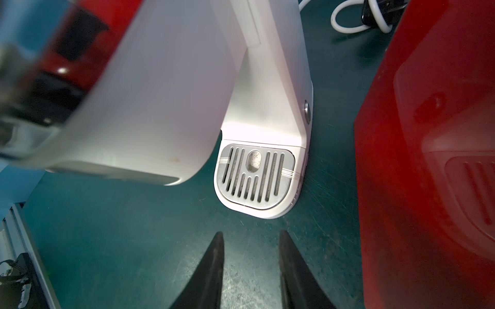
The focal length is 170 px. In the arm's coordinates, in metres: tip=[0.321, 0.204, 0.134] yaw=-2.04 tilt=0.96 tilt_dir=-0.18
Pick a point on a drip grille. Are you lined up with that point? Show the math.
Drip grille: at (254, 177)
Going straight down, the gripper lands at: (288, 242)
Offset right in the picture ≈ -0.030 m
Offset up in the picture ≈ 0.069 m
Picture right, in the arm's axes = (cos(yaw), sin(yaw)) = (cos(-2.04), sin(-2.04)) = (-0.452, -0.892)
Picture up, in the arm's axes = (-sin(yaw), cos(yaw)) = (0.892, -0.452)
Move = offset right · picture right + offset up · picture up = -0.030 · (-0.452, -0.892) + 0.069 · (0.892, -0.452) = (0.075, -0.004) m
New position = tip + move = (0.321, 0.204) + (0.075, -0.004) = (0.396, 0.200) m
Distance to move = √(0.075² + (-0.004)²) = 0.075 m
Lined up (within 0.02 m)? 0.075 ≥ 0.02, so no
